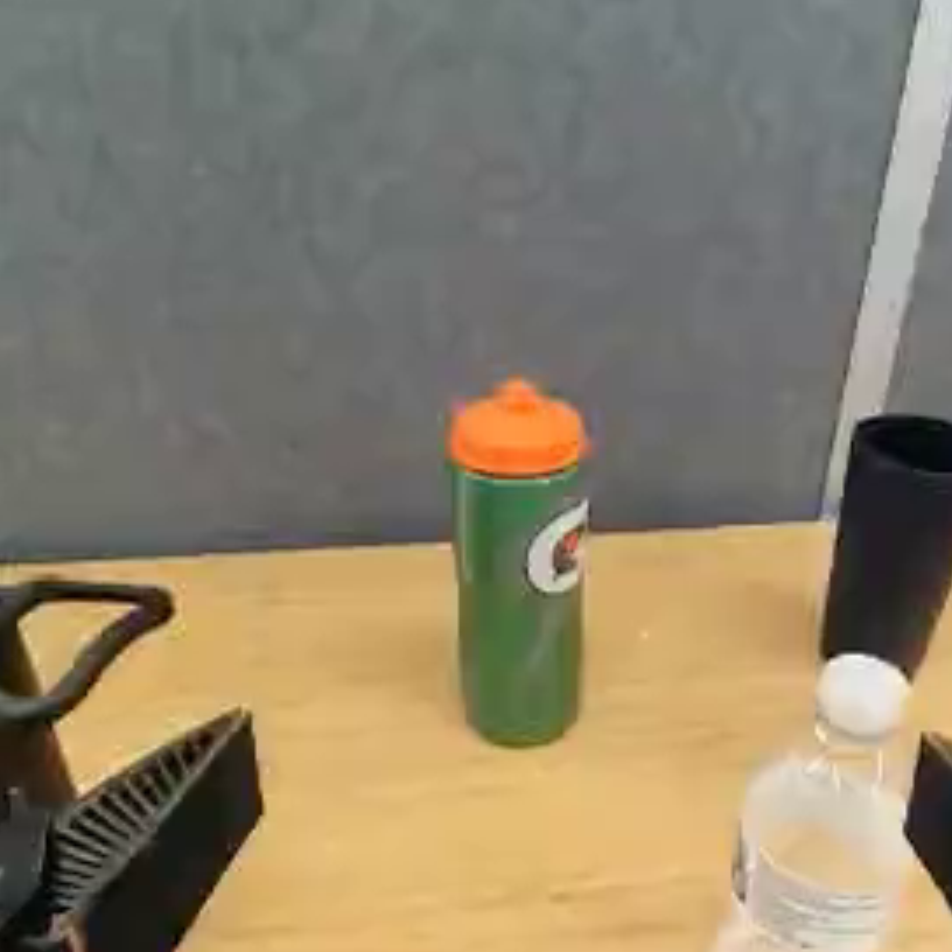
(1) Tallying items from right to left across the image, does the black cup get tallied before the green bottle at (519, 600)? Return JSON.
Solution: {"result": "yes"}
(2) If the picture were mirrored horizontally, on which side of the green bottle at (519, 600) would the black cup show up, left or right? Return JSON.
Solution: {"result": "left"}
